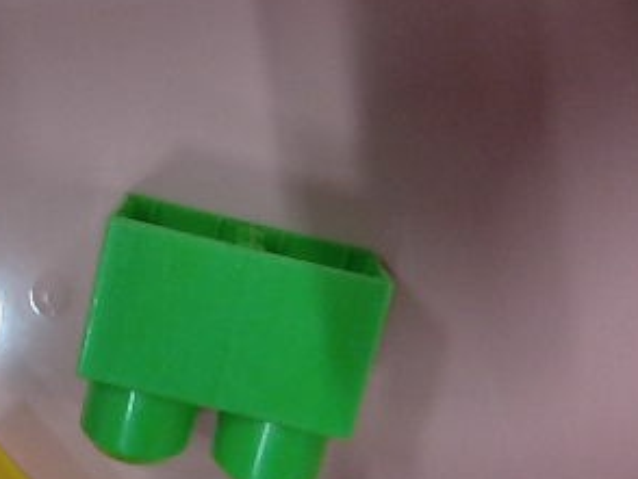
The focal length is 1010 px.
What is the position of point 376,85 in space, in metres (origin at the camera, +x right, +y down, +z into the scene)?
(0.013, -0.036, 0.241)

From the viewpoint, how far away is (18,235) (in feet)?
0.797

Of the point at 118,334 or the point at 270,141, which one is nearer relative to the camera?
the point at 118,334

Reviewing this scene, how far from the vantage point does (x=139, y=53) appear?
0.774ft

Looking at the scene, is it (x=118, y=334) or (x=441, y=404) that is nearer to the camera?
(x=118, y=334)

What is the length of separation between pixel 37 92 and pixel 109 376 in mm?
71

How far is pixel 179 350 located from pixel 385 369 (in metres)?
0.061

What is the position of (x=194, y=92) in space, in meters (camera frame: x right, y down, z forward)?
(-0.030, -0.035, 0.239)

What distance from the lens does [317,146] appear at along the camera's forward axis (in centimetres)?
24.3

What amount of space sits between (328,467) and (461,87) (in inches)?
3.95

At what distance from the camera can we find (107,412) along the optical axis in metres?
0.222

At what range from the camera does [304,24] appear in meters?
0.237

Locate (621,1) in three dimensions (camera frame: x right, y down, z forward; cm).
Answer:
(6.9, -5.4, 24.0)

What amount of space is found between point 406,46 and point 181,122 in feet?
0.183

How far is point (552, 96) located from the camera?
0.243 meters

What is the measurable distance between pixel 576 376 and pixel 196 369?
98 millimetres

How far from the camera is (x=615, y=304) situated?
0.834 ft

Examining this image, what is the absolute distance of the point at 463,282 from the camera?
251 millimetres

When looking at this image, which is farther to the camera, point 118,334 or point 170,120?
point 170,120

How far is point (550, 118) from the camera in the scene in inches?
9.62

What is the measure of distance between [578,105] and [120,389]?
125 millimetres
